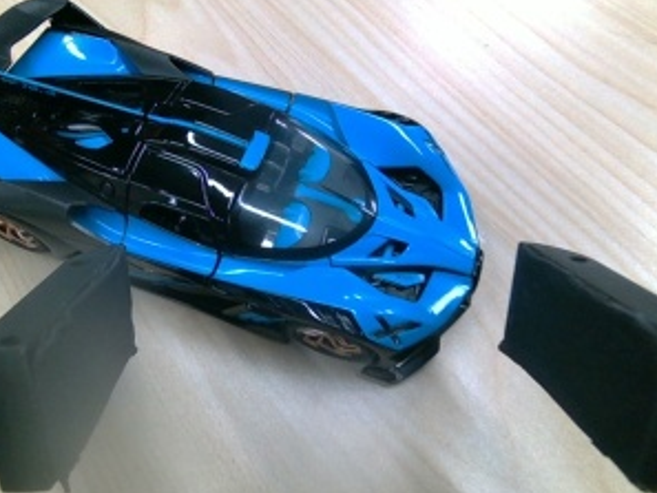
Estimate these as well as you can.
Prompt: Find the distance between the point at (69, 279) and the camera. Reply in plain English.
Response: The point at (69, 279) has a depth from the camera of 7.3 cm.

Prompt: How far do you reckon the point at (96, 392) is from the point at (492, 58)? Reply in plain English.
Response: The direct distance between the point at (96, 392) and the point at (492, 58) works out to 17.9 cm.

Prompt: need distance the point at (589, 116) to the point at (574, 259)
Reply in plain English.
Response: From the point at (589, 116) to the point at (574, 259) it is 11.5 cm.

